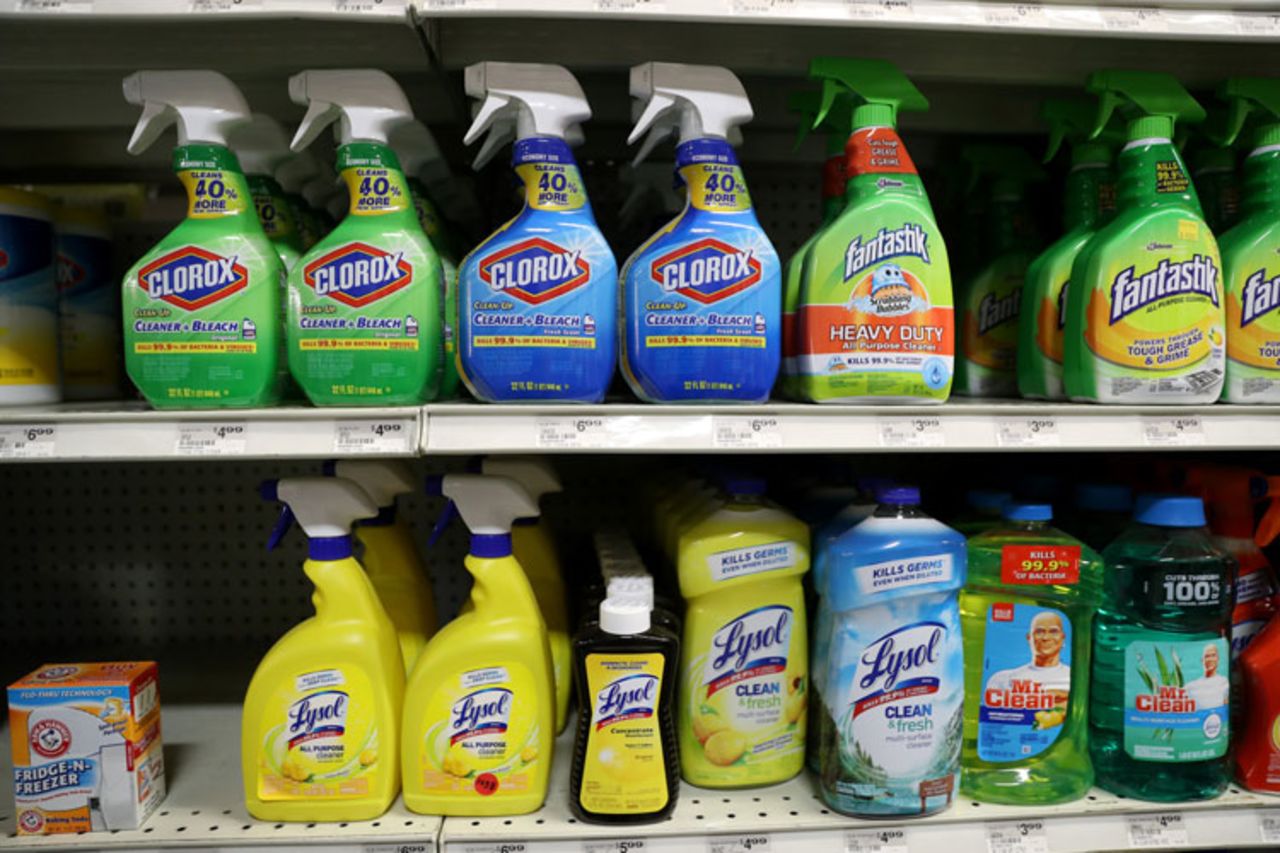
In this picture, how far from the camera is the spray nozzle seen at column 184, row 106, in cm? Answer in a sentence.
Along the camera's viewing axis, the spray nozzle seen at column 184, row 106 is 75.5 cm out.
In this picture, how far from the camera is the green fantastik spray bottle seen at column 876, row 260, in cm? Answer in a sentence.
Along the camera's viewing axis, the green fantastik spray bottle seen at column 876, row 260 is 76.3 cm out.
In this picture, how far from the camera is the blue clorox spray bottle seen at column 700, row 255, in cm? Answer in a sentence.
Along the camera's viewing axis, the blue clorox spray bottle seen at column 700, row 255 is 75.4 cm out.
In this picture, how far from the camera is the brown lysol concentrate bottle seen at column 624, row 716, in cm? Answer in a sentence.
Along the camera's viewing axis, the brown lysol concentrate bottle seen at column 624, row 716 is 73.9 cm out.
